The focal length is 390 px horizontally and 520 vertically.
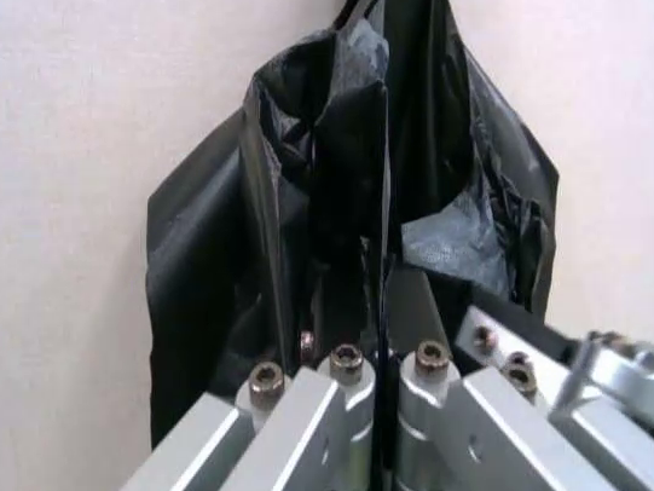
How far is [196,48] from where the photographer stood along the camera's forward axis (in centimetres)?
19.6

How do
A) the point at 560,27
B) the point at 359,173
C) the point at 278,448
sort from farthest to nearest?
the point at 560,27
the point at 359,173
the point at 278,448

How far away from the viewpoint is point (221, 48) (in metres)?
0.20

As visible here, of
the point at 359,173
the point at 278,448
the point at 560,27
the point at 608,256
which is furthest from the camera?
the point at 608,256

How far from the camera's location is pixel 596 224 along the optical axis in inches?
13.72

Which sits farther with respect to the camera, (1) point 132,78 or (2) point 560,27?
(2) point 560,27

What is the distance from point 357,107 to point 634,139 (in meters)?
0.35

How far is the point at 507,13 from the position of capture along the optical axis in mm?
270

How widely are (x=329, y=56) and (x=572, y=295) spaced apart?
33.8 centimetres

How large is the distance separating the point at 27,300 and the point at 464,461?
0.682 feet

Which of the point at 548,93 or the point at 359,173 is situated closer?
the point at 359,173

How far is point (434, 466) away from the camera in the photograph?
0.09m

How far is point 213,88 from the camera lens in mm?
203

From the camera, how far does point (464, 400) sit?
3.04 inches

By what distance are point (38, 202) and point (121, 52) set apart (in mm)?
66

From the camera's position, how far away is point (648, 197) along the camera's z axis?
1.207 ft

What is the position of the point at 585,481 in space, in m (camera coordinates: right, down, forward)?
(0.040, 0.028, 0.061)

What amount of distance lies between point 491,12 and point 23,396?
326mm

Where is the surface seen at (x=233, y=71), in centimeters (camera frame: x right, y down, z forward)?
(-4.9, -6.7, 20.5)

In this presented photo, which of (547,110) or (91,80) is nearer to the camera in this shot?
(91,80)

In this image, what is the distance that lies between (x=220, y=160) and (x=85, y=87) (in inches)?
2.81

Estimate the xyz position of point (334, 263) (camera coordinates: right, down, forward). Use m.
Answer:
(0.002, 0.004, 0.126)

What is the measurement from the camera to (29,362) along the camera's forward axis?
0.645 ft
